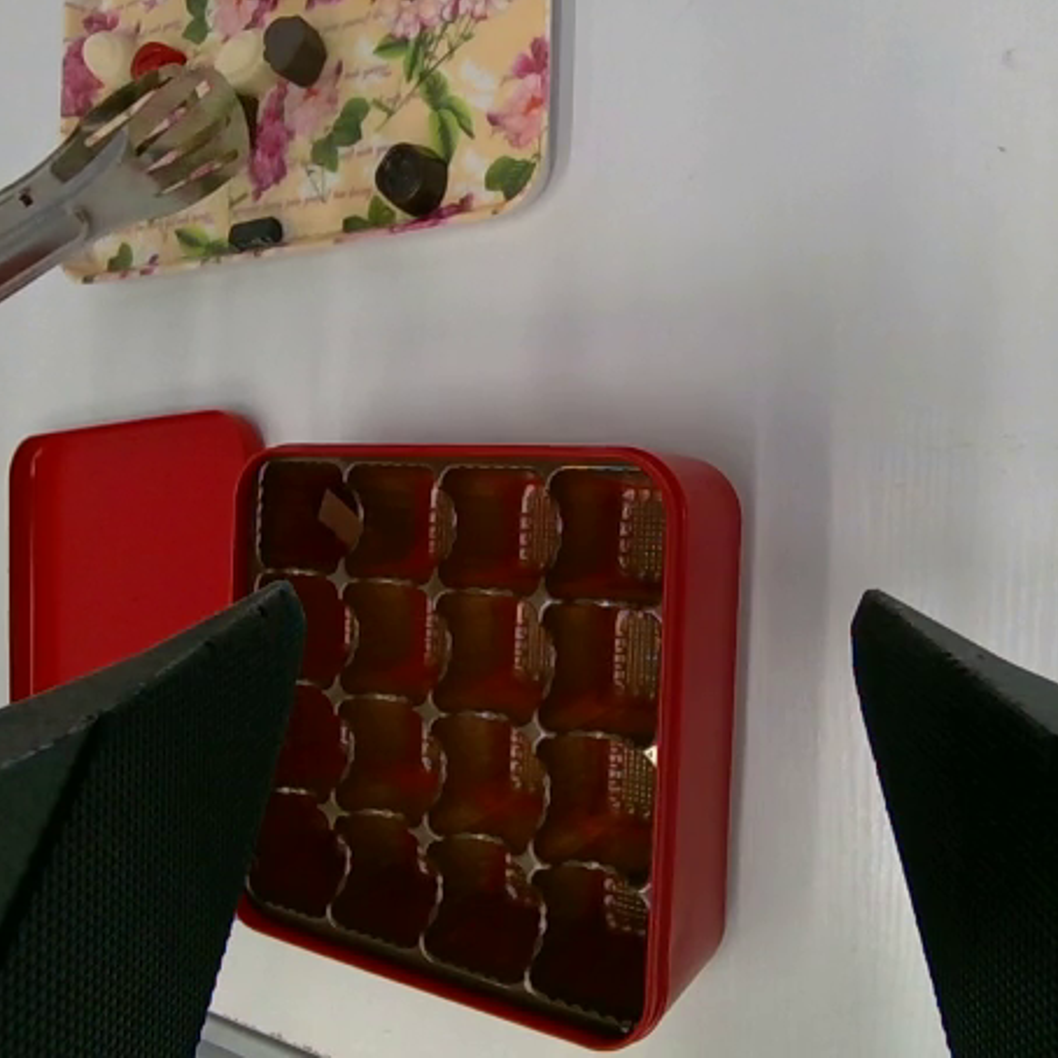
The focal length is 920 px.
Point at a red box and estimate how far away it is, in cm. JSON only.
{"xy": [145, 527], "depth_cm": 46.0}
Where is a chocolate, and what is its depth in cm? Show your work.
Location: (294, 45)
Opposite edges: (270, 25), (320, 74)
Apparent span = √((320 − 270)² + (74 − 25)²) = 70 px
Actual span ≈ 2.9 cm
Depth = focal length × actual span ÷ apparent span = 920 × 2.9 ÷ 70 = 38.1 cm
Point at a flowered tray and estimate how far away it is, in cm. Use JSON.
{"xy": [439, 45], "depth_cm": 37.6}
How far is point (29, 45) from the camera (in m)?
0.52
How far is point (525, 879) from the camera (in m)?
0.31
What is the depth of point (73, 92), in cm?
47.4
